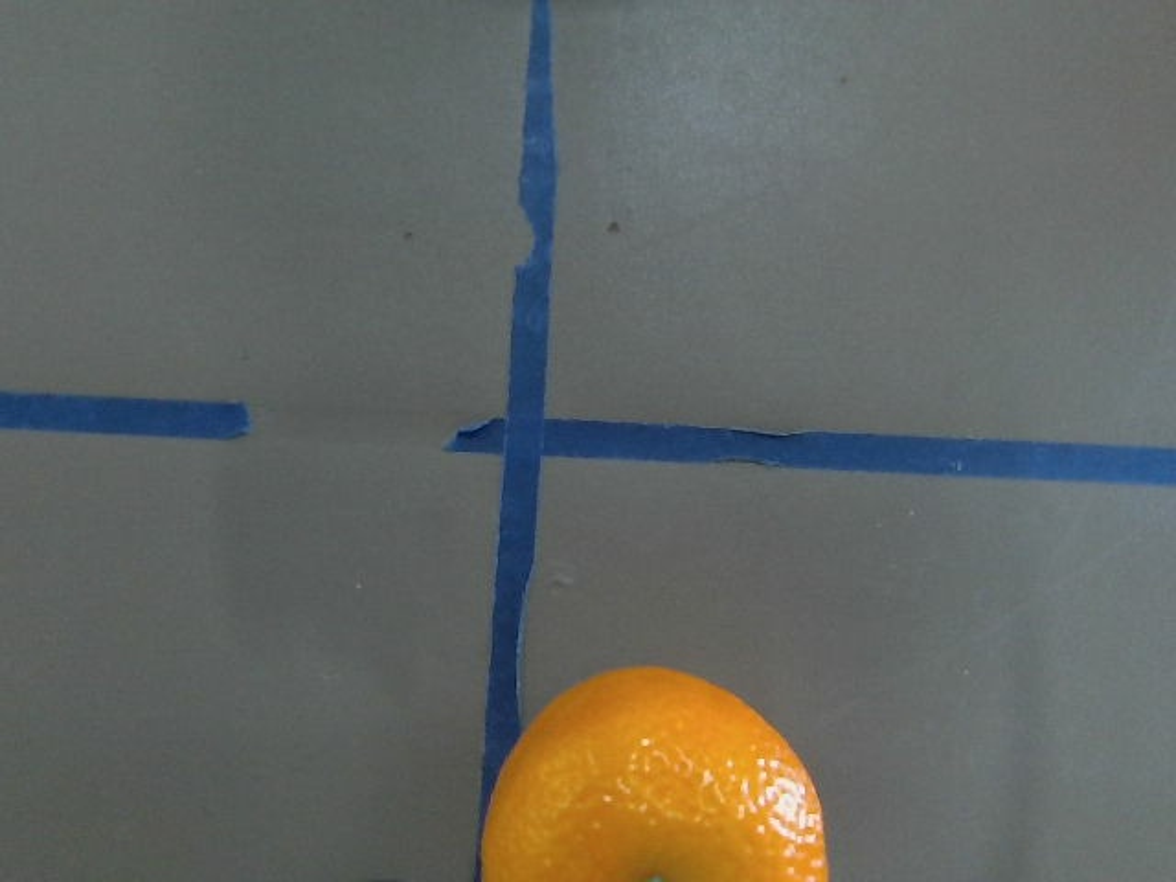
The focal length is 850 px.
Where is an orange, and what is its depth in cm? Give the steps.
Position in the image: (647, 776)
Edge pixels: (500, 774), (807, 774)
Apparent span = 807 - 500 = 307 px
True span ≈ 6.5 cm
Depth = focal length * true span / apparent span = 850 * 6.5 / 307 = 18.0 cm
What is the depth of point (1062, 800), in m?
0.217
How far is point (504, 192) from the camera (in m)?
0.228
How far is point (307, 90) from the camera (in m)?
0.230
